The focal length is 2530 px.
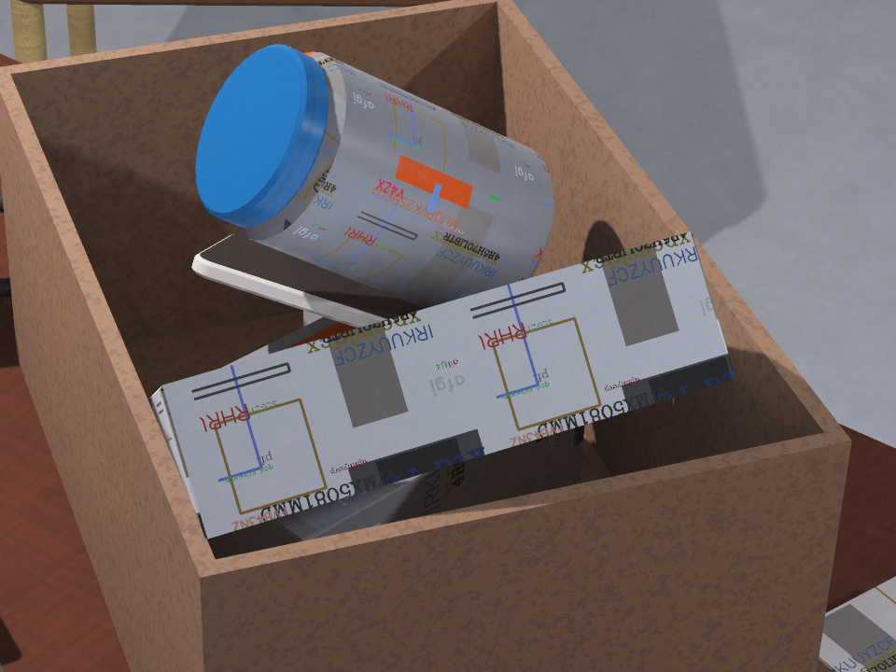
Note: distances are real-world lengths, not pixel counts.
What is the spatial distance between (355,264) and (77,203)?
20.4cm

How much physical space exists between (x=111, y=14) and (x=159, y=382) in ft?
5.850

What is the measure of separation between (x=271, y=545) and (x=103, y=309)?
13.3 centimetres

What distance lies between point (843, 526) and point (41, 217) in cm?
40.3

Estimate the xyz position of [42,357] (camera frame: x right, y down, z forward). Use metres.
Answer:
(-0.192, 0.010, 1.199)

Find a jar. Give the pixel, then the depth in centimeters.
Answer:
(371, 180), 106.8 centimeters

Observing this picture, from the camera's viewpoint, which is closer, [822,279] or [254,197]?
[254,197]

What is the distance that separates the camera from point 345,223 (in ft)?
3.521

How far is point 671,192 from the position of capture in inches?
106.48

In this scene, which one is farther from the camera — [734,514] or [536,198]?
[536,198]

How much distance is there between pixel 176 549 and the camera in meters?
0.938

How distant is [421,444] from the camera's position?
935 mm

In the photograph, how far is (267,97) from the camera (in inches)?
42.32

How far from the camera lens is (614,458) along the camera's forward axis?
1.213 metres

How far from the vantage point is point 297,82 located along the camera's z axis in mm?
1059

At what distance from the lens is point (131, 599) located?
1069 millimetres

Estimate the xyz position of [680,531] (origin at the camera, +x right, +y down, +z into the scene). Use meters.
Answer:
(0.090, 0.075, 0.974)

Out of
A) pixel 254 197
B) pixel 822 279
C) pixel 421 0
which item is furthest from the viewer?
pixel 822 279
